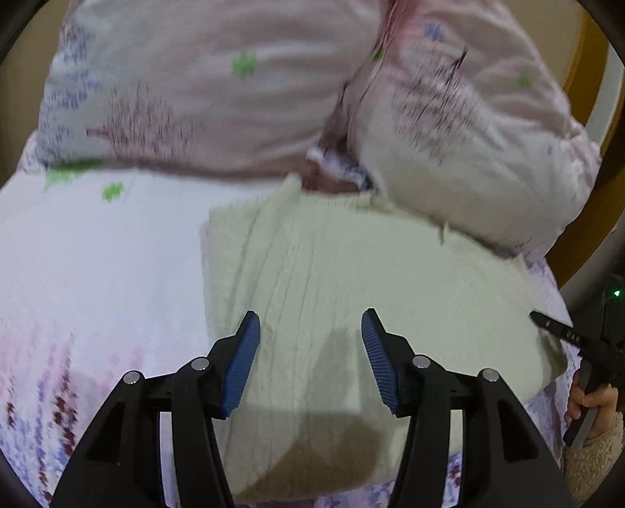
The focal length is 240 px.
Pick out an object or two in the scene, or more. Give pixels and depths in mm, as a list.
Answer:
- sweater [352,281]: 178 mm

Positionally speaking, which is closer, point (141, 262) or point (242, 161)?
point (141, 262)

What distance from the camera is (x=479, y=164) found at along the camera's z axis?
0.214 meters

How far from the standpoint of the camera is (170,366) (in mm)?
110

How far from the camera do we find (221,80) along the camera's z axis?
0.498 ft

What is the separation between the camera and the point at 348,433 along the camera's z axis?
0.101m

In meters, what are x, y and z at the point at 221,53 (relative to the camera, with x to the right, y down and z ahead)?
(-0.073, -0.162, 0.138)

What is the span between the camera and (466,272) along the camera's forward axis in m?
0.236

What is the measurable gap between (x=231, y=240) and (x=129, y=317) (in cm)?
8.6

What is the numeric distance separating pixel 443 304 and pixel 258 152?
0.219 metres

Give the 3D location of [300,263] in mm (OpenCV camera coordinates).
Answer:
(-8, 6, 166)

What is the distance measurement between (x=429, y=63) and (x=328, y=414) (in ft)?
0.992

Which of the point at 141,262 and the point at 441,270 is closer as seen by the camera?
the point at 141,262

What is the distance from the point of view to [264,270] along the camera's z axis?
0.149m

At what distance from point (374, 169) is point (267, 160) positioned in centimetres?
11.2

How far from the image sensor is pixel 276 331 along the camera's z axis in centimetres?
13.0

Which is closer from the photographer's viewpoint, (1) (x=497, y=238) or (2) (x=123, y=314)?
(2) (x=123, y=314)

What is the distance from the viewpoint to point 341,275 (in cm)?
17.8
